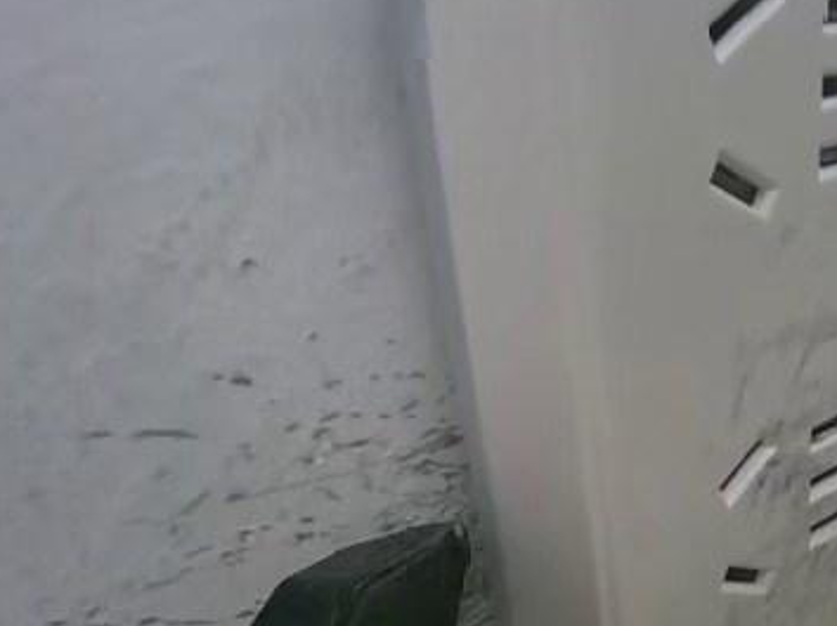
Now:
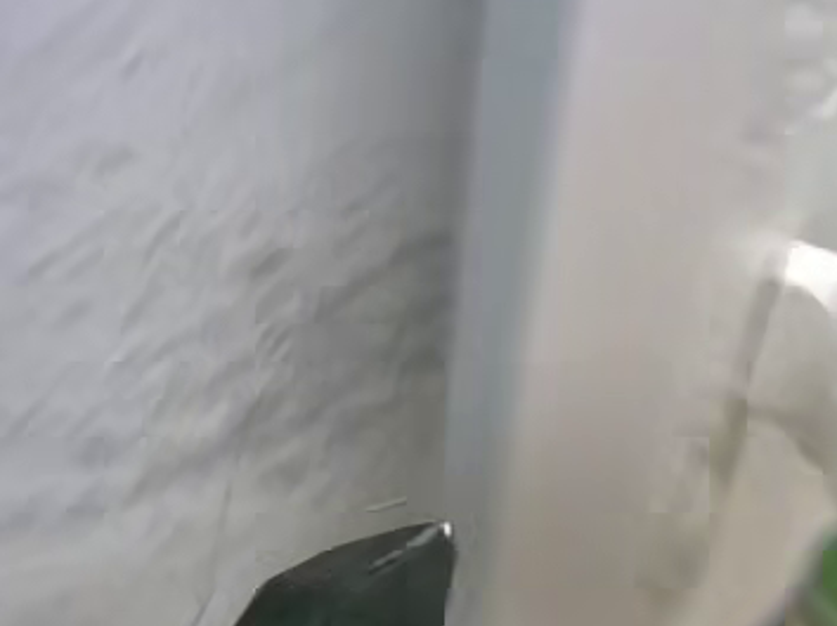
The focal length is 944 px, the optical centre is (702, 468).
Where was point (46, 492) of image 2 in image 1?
out of view
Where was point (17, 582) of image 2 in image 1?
out of view
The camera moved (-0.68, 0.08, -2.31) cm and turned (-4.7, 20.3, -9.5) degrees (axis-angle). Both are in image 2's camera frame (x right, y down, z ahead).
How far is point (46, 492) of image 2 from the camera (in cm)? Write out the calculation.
Same point in image 1: out of view, so can't triangulate
Depth by eye ≈ 10.0 cm
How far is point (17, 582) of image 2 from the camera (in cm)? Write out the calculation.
Same point in image 1: out of view, so can't triangulate
Depth by eye ≈ 10.2 cm
